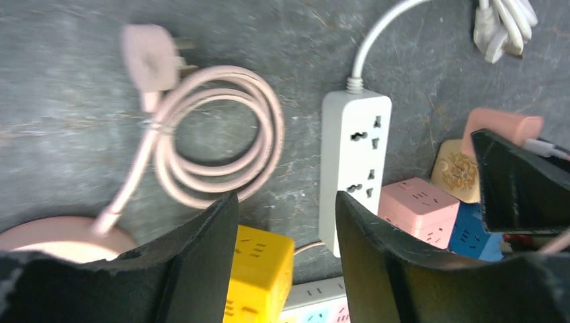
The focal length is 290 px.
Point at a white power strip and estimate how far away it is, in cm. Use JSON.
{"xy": [357, 114], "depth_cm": 22.8}
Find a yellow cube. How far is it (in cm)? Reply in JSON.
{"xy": [262, 266], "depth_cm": 21.0}
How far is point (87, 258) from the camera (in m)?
0.185
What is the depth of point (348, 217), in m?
0.118
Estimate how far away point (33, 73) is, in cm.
16.2
